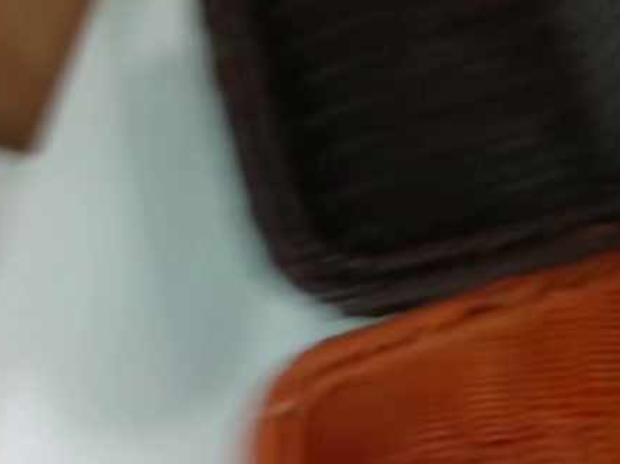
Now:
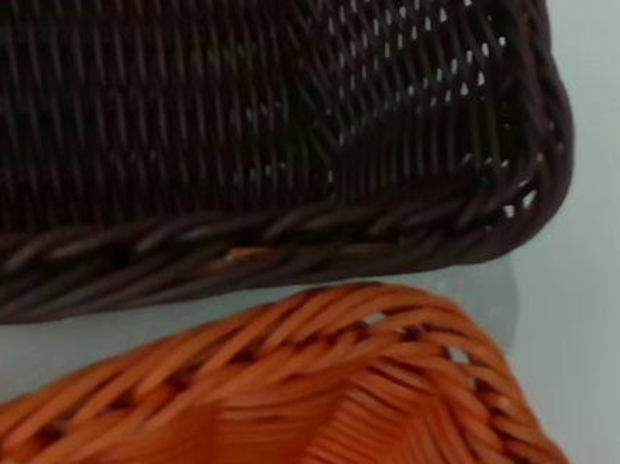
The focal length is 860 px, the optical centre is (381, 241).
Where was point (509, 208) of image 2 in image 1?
out of view
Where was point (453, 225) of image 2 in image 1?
out of view
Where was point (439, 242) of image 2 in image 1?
out of view
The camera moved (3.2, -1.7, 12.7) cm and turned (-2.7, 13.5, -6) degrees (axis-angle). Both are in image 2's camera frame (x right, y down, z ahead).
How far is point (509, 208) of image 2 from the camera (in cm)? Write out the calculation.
In image 1: out of view, so can't triangulate
Depth ≈ 19.9 cm
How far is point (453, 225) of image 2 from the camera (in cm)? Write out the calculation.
In image 1: out of view, so can't triangulate
Depth ≈ 18.8 cm
